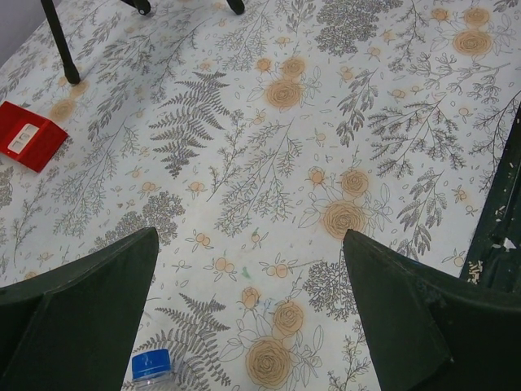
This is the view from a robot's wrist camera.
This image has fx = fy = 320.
object width the blue cap at 155,362: 1.7cm
physical length of the blue cap at 155,362: 2.8cm
